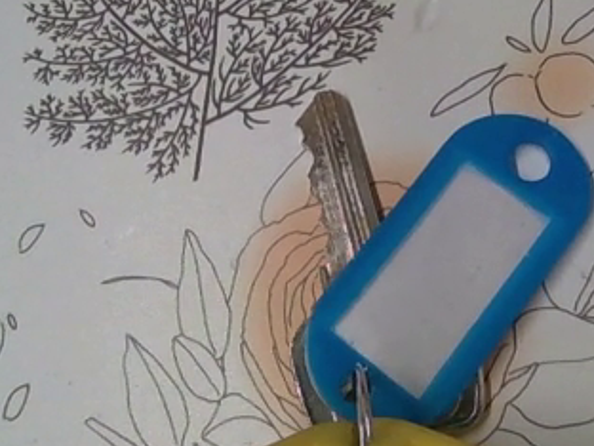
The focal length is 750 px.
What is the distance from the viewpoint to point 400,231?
0.336ft

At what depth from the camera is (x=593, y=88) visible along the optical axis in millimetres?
105

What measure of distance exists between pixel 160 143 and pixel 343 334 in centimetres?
4.4

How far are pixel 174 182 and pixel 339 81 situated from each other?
0.099 feet

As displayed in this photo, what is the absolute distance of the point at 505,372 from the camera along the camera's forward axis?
3.84 inches

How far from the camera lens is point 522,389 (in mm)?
96

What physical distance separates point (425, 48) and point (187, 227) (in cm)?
4.6

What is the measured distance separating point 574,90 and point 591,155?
10 millimetres

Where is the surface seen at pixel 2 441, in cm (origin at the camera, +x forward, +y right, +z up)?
(11.2, -4.2, -3.1)

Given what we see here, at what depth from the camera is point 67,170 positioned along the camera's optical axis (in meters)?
0.122

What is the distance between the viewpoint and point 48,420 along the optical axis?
0.365 feet

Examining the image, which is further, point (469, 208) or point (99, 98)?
point (99, 98)

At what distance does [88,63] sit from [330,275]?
5.7 cm

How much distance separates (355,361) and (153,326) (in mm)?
31

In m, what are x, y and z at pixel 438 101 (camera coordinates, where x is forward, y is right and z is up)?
(0.110, 0.021, 0.018)

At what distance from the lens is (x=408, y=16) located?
0.379 feet

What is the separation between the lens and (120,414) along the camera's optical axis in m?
0.109

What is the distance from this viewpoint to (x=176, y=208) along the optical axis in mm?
116

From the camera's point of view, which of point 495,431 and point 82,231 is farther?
point 82,231

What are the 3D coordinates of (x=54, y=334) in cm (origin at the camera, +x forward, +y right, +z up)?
(11.5, -3.6, -1.6)

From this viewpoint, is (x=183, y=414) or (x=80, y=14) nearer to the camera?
(x=183, y=414)
